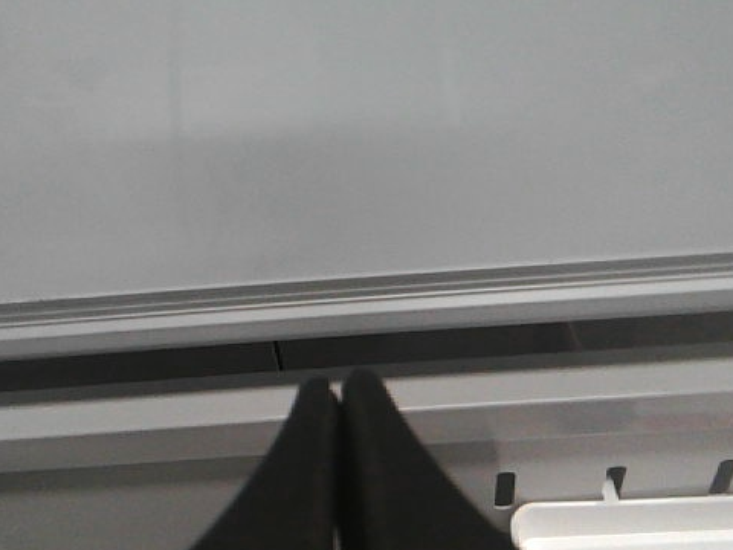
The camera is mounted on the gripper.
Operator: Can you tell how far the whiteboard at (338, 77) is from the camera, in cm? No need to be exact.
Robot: Looks like 18 centimeters.
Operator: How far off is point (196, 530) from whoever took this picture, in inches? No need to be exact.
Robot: Its depth is about 12 inches.
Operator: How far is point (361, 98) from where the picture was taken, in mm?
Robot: Somewhere near 187 millimeters.
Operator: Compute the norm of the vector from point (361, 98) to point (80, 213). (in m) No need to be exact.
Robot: I'd say 0.08 meters.
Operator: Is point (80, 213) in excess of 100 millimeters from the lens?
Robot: yes
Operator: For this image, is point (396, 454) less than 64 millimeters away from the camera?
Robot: no
